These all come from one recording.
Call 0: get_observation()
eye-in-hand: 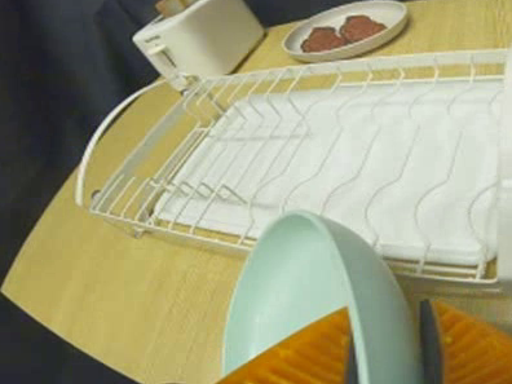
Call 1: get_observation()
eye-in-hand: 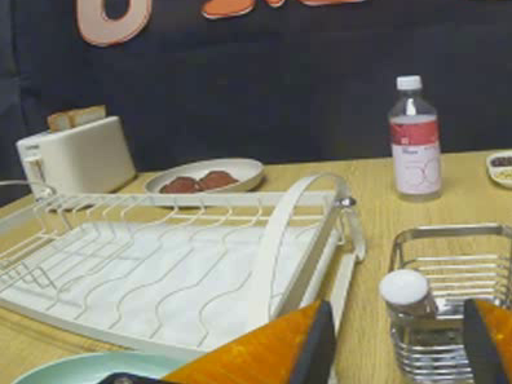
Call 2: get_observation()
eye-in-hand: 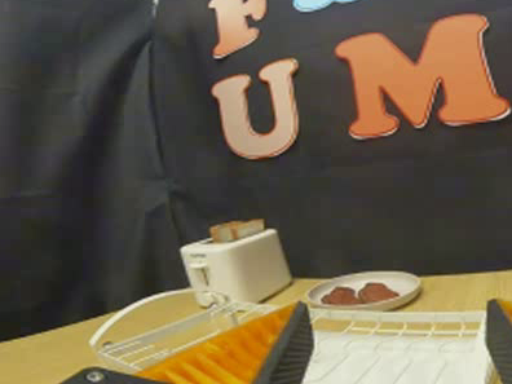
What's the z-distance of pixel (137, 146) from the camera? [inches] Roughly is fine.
47 in.
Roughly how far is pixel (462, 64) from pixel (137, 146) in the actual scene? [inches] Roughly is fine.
35 in.
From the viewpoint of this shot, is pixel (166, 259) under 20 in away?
No.
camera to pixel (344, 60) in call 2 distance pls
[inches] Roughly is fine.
34 in.
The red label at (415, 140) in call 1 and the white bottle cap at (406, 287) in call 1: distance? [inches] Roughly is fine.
12 in.
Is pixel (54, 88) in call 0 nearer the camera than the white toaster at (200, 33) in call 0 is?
No.
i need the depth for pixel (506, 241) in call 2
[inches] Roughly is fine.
26 in.
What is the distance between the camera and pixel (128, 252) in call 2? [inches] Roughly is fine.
45 in.
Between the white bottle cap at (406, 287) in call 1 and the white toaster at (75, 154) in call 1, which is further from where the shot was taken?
The white toaster.
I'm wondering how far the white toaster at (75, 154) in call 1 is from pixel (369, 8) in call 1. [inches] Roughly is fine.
22 in.
